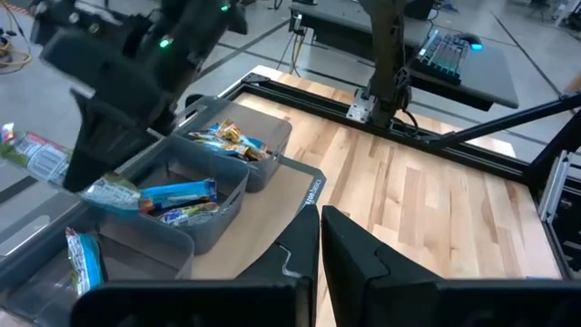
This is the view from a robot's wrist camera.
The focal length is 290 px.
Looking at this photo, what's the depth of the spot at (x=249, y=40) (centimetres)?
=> Roughly 335.1 centimetres.
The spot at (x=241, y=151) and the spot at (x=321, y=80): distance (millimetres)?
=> They're about 2511 millimetres apart.
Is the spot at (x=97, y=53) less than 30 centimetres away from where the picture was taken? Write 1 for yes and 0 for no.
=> 1
